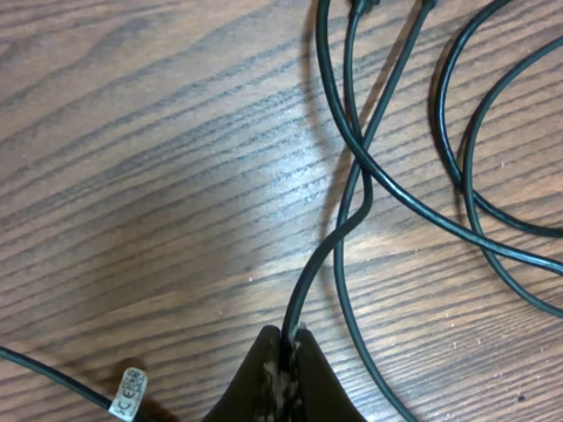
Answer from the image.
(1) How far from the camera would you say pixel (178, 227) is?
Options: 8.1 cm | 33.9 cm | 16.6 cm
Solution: 16.6 cm
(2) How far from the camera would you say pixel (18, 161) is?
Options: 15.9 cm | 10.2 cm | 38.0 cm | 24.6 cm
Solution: 15.9 cm
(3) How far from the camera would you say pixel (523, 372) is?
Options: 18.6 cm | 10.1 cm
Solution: 18.6 cm
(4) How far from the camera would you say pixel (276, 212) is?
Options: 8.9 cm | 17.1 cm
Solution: 17.1 cm
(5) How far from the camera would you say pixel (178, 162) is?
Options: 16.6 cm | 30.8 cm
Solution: 16.6 cm
